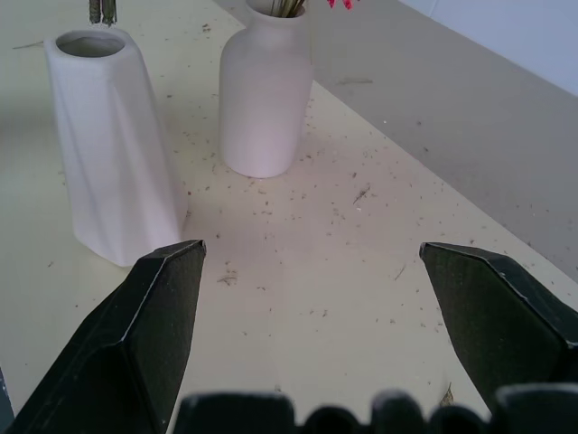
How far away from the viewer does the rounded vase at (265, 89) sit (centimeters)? 27.2 centimeters
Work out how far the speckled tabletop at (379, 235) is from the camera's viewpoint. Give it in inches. 12.8 inches
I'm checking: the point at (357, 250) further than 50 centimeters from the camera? no
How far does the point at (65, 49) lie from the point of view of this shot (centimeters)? 17.3 centimeters
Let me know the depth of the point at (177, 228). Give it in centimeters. 25.2 centimeters
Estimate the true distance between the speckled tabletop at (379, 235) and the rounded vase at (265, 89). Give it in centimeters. 16.2 centimeters
